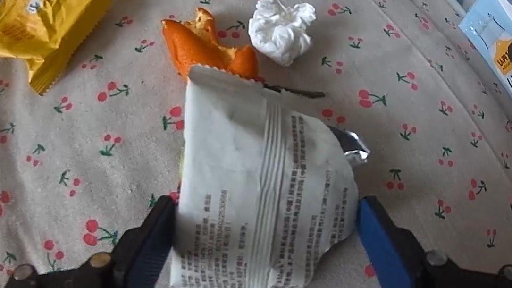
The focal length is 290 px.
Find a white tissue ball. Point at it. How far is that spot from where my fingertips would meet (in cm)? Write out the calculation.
Where the fingertips would meet: at (266, 202), depth ≈ 13.1 cm
White tissue ball: at (284, 30), depth ≈ 15.1 cm
Ahead = object depth − fingertip depth = 15.1 − 13.1 = 2.0 cm
Right of the fingertips ≈ 1.0 cm
Down from the fingertips ≈ -8.6 cm
Total distance = √(ahead² + right² + down²) = √(2.0² + 1.0² + (-8.6)²) = 8.9 cm
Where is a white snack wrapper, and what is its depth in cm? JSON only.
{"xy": [260, 193], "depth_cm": 10.1}
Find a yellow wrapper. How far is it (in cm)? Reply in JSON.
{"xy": [38, 28], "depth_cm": 13.8}
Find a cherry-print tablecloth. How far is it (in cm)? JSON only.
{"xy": [43, 160], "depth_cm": 11.8}
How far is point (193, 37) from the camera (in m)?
0.141
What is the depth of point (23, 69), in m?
0.140
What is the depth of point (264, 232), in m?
0.101
